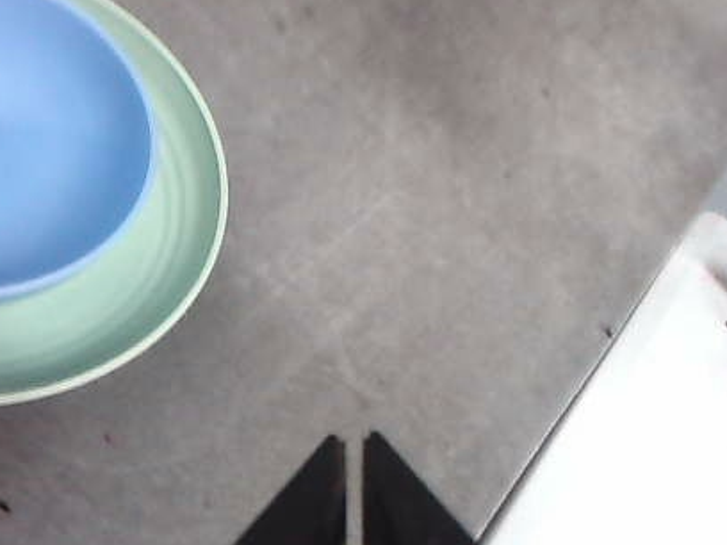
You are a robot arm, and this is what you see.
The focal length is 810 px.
### Please tell me the depth of the point at (396, 319) as seen from the camera. Roughly is fine.
about 0.40 meters

### which one is more distant the point at (597, 164) or the white platform seen at (699, 513)
the point at (597, 164)

### How much distance separates the camera from the point at (89, 269)? Roughly is fine.
about 0.31 meters

### If I'm looking through this camera, how far away is the point at (214, 472)? Roughly is fine.
about 0.33 meters

### If I'm looking through this camera, how far away is the point at (498, 31)? Roughly is fine.
about 0.53 meters

### How much farther away does the point at (628, 136) sit than the point at (428, 453)? Roughly is fine.
about 0.17 meters

